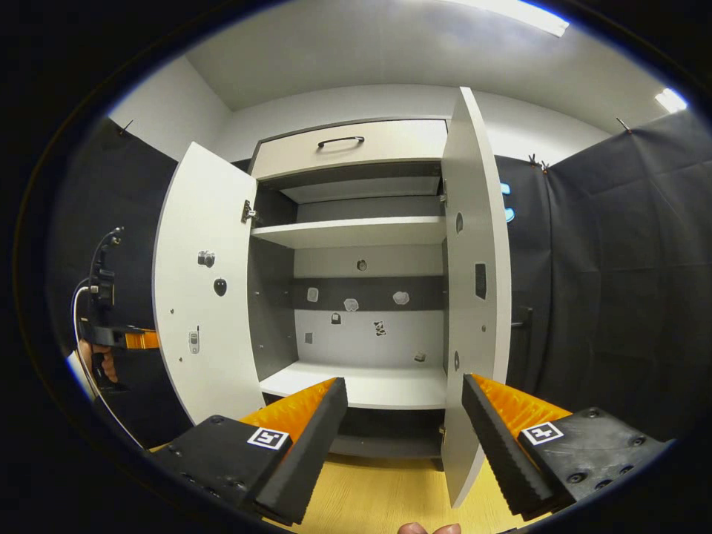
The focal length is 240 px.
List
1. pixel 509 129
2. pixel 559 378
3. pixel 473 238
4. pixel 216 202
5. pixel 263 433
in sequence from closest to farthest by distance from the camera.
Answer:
1. pixel 263 433
2. pixel 473 238
3. pixel 216 202
4. pixel 559 378
5. pixel 509 129

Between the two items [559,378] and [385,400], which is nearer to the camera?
[385,400]

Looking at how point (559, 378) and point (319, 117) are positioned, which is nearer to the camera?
point (559, 378)

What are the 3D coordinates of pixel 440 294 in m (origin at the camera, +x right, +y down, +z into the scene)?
(0.282, 0.107, 0.764)

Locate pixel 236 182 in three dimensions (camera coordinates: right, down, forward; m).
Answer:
(-0.301, -0.230, 0.499)

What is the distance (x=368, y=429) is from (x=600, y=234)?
4.207 ft

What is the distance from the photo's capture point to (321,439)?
0.279 feet

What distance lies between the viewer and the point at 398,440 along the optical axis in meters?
0.568

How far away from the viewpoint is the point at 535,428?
51 millimetres

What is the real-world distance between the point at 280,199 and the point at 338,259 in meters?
0.310

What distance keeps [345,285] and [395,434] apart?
0.615m

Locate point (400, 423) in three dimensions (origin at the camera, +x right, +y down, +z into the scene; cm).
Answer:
(12.4, 61.5, 65.4)

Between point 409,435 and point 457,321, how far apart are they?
1.820 feet

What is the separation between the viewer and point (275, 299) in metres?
0.733

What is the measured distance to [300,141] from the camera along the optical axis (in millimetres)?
559

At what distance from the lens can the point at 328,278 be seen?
845mm

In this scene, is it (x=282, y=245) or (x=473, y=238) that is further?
(x=282, y=245)

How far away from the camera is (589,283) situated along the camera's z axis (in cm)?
66.4

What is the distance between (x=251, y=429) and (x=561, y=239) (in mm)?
1331

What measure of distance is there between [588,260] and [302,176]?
3.883 feet

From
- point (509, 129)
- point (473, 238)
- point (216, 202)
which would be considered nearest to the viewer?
point (473, 238)

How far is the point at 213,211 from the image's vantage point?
0.444 metres

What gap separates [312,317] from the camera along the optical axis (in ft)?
2.761
